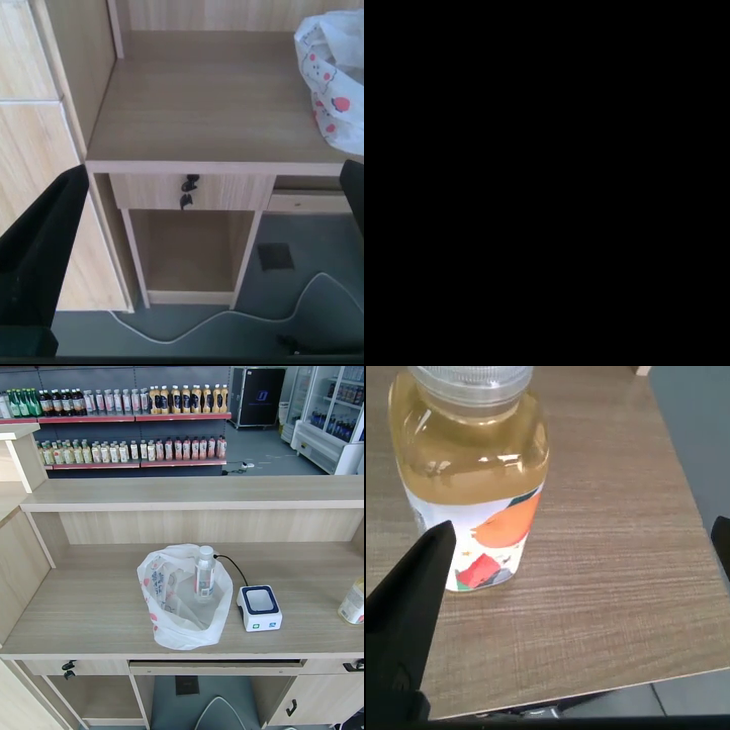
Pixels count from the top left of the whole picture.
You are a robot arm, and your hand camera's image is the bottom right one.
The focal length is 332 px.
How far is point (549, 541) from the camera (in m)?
0.269
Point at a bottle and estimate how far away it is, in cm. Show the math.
Location: (471, 477)
Endpoints: (403, 484), (548, 460)
Apparent size = √((548 - 403)² + (484 - 460)²) = 147 px
True size ≈ 5.7 cm
Depth = focal length · true size / apparent size = 332 · 5.7 / 147 = 12.9 cm
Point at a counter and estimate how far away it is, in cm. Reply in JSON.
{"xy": [617, 598], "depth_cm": 26.2}
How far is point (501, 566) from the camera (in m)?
0.203
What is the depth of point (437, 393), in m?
0.099
